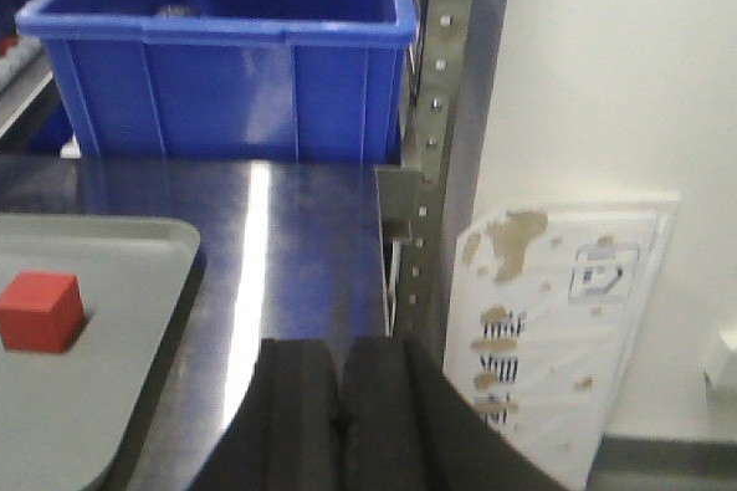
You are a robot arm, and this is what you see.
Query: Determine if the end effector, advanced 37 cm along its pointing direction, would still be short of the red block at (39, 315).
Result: no
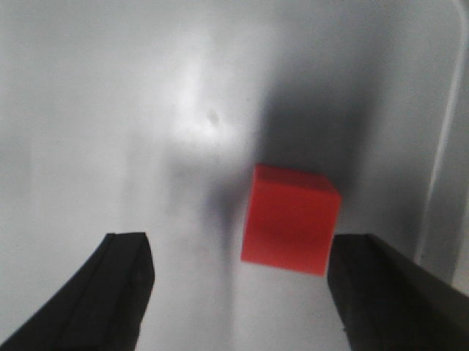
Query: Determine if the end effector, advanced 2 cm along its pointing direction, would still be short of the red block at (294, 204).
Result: yes
